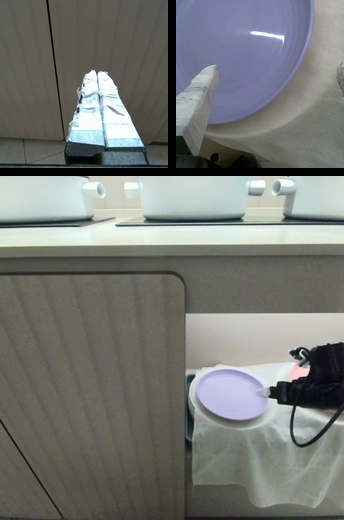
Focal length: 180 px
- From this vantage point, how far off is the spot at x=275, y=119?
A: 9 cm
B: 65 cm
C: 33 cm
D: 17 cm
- D: 17 cm
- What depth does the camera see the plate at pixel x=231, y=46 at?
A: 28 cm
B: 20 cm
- B: 20 cm
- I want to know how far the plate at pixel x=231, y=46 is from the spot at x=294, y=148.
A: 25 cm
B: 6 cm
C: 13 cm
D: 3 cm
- C: 13 cm
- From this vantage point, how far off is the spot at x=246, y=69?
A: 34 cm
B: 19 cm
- B: 19 cm
